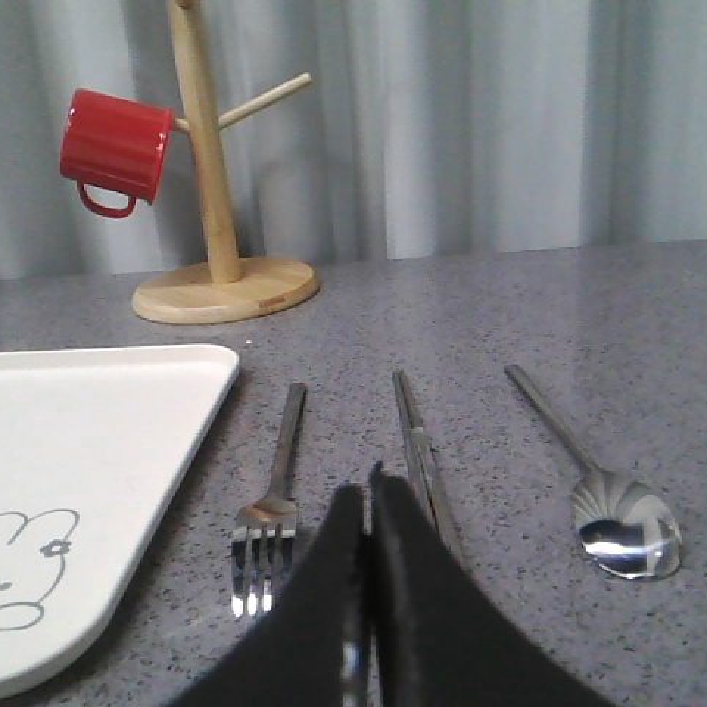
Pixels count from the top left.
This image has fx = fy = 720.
- If the spoon at (626, 529) were pushed directly away from the fork at (267, 522), would it move to the right or left in the image?
= right
- As a shutter curtain closes across the frame starting from the right, which is hidden last, the fork at (267, 522) or the slim silver utensil at (417, 448)?
= the fork
- With x set to the spoon at (626, 529)'s center column, would img[:, :x] contain the slim silver utensil at (417, 448)'s center?
= yes
